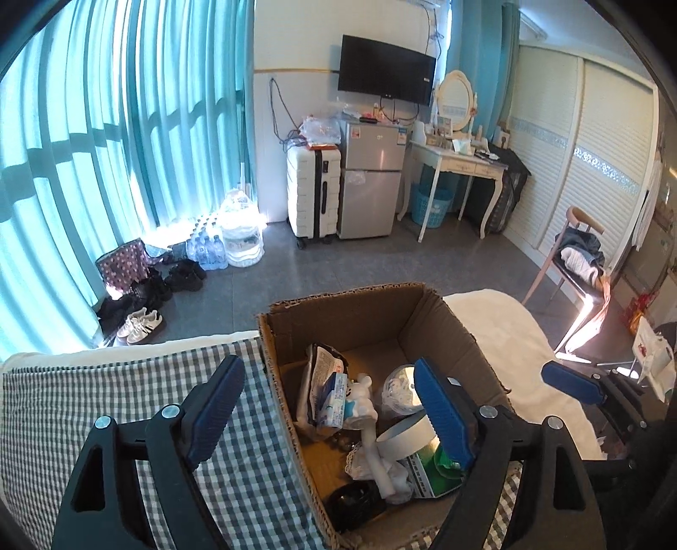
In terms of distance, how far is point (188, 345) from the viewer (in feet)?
1.282

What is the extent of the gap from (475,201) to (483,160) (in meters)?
0.542

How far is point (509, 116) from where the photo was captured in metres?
1.559

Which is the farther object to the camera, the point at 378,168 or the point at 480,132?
the point at 480,132

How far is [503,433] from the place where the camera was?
0.199ft

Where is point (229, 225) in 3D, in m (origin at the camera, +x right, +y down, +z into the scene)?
(-0.532, -0.350, 1.304)

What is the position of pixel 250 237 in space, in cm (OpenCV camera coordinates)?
(-43.6, -29.9, 139.9)

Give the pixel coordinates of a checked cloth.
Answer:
(105,389)

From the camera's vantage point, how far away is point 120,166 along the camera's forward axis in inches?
45.69

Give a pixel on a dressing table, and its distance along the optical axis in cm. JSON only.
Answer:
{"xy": [456, 160], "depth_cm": 142.7}

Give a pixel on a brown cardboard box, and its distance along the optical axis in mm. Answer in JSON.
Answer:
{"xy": [372, 312], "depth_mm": 342}

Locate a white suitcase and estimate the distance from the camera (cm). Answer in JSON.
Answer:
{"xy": [312, 194], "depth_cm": 144.5}

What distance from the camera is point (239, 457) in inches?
11.18

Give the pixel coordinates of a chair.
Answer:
(587,219)

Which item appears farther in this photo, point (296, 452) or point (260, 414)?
point (260, 414)

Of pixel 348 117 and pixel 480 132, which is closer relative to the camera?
pixel 348 117

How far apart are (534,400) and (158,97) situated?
223.0cm

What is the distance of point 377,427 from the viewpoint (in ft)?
1.065

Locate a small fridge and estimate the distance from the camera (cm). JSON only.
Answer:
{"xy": [372, 177], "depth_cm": 147.7}

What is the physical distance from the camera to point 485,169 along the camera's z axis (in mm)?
1507

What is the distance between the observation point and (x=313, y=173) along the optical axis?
1.356m

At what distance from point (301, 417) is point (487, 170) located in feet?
6.616

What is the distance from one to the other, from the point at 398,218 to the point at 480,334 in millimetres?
1749
